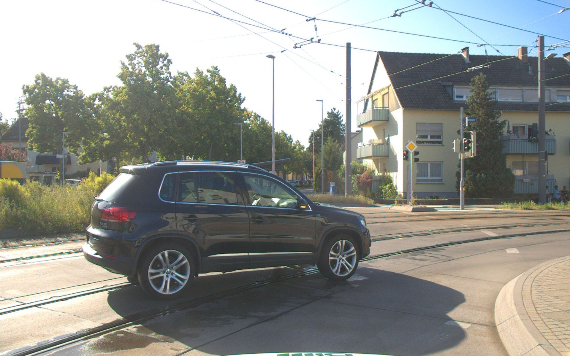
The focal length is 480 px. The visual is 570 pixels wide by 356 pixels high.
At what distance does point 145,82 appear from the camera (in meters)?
43.1

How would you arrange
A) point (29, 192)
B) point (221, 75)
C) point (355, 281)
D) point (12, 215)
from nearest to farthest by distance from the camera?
point (355, 281)
point (12, 215)
point (29, 192)
point (221, 75)

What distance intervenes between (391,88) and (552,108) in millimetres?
12187

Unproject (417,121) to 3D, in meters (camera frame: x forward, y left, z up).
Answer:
(35.65, -9.53, 3.82)

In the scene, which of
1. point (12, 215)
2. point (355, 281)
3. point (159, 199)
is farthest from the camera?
point (12, 215)

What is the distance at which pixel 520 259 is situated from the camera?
30.0 feet

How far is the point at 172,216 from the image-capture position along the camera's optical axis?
5818 mm

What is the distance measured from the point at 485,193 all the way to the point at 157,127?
89.0ft

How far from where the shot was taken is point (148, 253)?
18.7 ft

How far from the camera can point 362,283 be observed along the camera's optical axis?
696 cm

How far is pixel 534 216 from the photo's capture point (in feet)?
58.8

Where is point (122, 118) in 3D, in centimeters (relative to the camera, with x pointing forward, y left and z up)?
(4431, 1542, 501)

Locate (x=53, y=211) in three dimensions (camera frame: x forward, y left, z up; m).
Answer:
(12.38, 6.10, -0.90)

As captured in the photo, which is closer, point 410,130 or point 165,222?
point 165,222

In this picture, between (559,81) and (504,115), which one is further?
(559,81)

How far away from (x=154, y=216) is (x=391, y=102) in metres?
34.2

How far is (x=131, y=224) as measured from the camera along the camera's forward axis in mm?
5731

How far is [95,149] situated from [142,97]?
20.6 metres

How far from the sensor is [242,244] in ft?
20.7

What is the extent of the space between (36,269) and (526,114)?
37048 mm

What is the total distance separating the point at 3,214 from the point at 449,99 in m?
32.0

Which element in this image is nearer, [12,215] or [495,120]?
[12,215]

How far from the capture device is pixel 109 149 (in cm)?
5945
